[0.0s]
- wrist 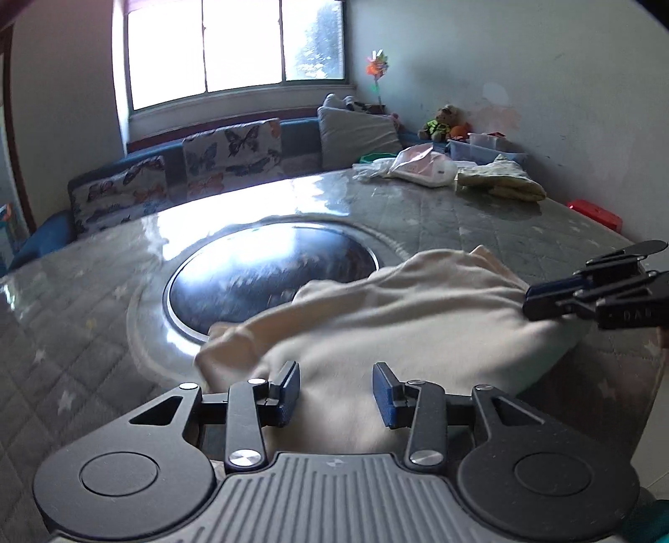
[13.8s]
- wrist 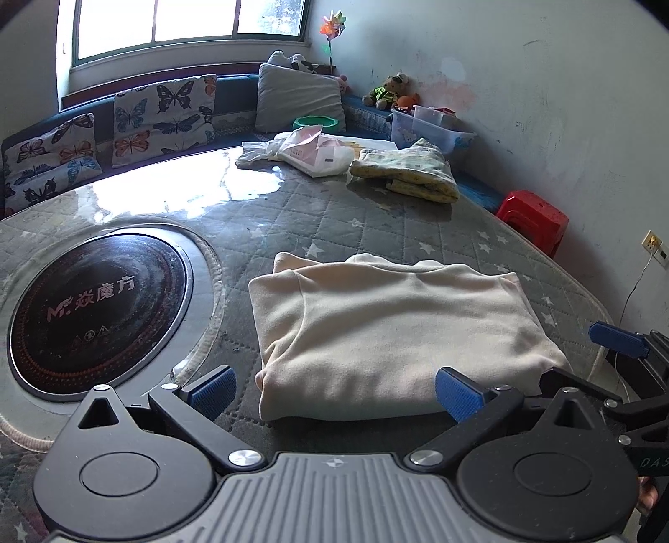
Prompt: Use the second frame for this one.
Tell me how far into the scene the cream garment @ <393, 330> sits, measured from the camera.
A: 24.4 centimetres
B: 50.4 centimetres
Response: A

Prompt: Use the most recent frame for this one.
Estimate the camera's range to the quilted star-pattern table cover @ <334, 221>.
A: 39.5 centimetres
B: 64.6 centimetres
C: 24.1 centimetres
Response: A

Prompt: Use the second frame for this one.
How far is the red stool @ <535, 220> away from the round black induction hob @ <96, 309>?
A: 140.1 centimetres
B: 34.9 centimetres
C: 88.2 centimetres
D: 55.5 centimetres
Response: A

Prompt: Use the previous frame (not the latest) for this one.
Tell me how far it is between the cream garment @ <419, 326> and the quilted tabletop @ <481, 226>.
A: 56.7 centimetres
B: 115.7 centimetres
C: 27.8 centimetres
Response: C

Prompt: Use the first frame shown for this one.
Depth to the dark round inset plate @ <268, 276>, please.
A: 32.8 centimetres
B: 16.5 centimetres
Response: A

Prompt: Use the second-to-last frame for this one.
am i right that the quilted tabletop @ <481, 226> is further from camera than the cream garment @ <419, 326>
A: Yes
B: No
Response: A

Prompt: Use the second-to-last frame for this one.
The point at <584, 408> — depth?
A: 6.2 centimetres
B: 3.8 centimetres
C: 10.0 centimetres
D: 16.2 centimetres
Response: D

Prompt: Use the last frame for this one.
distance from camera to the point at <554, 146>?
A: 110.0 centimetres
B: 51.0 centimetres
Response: A

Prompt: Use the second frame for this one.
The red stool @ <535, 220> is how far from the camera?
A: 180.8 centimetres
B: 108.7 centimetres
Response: B

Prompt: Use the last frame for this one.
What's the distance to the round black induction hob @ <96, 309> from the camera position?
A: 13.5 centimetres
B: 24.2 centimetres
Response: B

